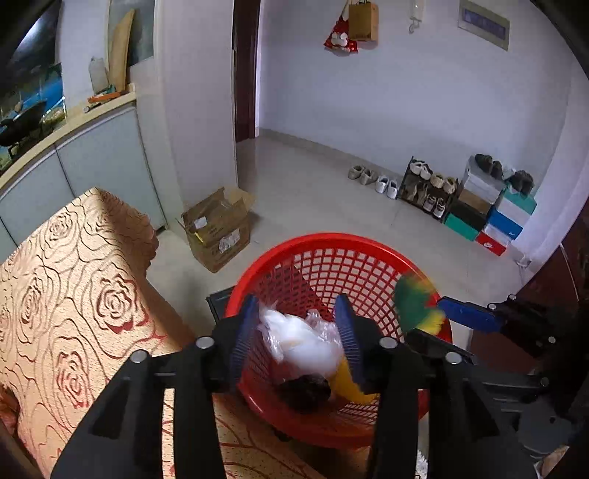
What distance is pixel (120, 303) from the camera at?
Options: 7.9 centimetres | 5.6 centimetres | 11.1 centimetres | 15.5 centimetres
15.5 centimetres

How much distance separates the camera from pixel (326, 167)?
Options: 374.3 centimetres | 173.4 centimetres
173.4 centimetres

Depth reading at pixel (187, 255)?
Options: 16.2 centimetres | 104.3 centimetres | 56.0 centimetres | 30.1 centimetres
104.3 centimetres

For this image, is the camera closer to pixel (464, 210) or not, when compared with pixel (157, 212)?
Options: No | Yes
No

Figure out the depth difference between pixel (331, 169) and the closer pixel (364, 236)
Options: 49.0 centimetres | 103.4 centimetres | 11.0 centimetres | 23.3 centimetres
49.0 centimetres

